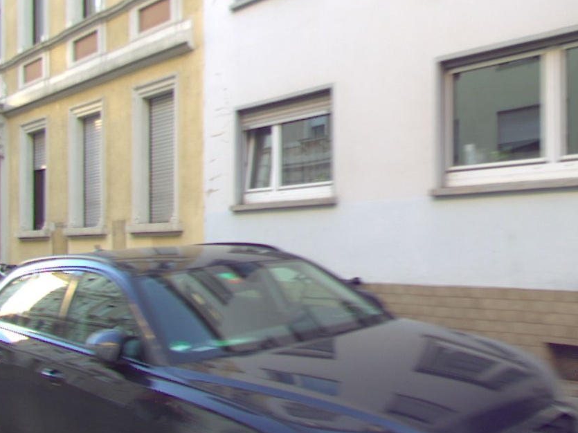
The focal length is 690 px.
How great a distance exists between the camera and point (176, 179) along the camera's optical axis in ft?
36.9

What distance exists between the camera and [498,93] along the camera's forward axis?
9.48m

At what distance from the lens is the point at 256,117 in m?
9.60

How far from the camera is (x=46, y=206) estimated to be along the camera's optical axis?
15975 millimetres

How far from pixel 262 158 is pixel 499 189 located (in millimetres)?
4346

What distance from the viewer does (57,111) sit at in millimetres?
14548

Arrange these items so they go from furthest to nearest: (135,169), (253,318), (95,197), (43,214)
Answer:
(43,214) → (95,197) → (135,169) → (253,318)

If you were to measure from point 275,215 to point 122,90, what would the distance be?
4724mm

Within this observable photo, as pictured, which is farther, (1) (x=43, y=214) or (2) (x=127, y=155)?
(1) (x=43, y=214)

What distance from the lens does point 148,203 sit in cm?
1182

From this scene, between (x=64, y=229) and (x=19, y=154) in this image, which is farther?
(x=19, y=154)

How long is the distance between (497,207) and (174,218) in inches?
234

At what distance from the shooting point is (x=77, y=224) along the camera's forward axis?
1374 cm

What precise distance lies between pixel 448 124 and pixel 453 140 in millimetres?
163

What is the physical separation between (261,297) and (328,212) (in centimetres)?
331

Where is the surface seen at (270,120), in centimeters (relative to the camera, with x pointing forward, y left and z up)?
(930, 21, 123)

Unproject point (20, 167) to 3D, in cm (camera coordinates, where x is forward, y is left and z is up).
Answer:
(1585, 552, 97)

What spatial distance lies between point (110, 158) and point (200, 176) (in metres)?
2.85

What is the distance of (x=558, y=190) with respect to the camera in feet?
19.0

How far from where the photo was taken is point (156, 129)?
11760mm

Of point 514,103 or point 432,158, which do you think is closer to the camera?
point 432,158

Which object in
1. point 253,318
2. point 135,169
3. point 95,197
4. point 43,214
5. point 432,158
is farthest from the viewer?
point 43,214

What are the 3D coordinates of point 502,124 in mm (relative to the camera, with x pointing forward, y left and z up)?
(9555, -3055, 1291)
